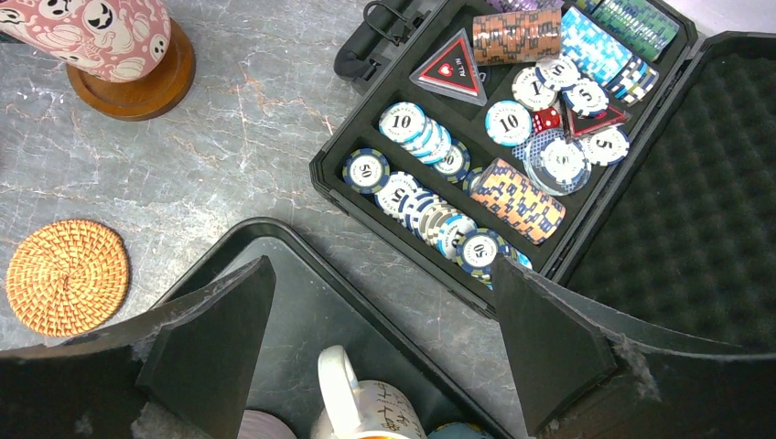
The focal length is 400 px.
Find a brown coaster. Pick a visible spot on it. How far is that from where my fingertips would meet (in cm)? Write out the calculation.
Where the fingertips would meet: pixel (381, 265), depth ≈ 15.0 cm
Brown coaster: pixel (133, 101), depth ≈ 35.5 cm
Forward = object depth − fingertip depth = 35.5 − 15.0 = 20.5 cm
Right of the fingertips ≈ -22.7 cm
Down from the fingertips ≈ -12.5 cm
Straight-line distance = √(forward² + right² + down²) = √(20.5² + (-22.7)² + (-12.5)²) = 33.0 cm
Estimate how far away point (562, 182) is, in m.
0.332
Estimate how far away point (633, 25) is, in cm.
34.7
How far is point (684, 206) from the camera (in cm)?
31.7
